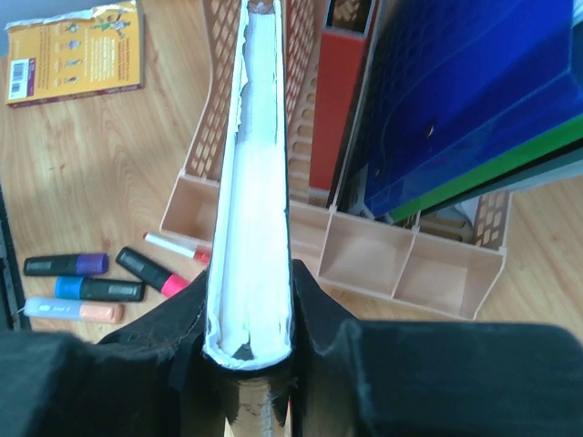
The z-distance from the camera to the spot at pixel (169, 263) is 47 cm.
The spot at pixel (551, 305) is farther from the camera than the spot at pixel (461, 152) by 21 cm.
Of the two, the spot at pixel (547, 259) and the spot at pixel (281, 327), the one nearest the camera is the spot at pixel (281, 327).
Along the camera's viewing axis, the spot at pixel (68, 271) is 46 cm out.
In this image, the depth of the spot at pixel (86, 184) is roughly 50 cm.
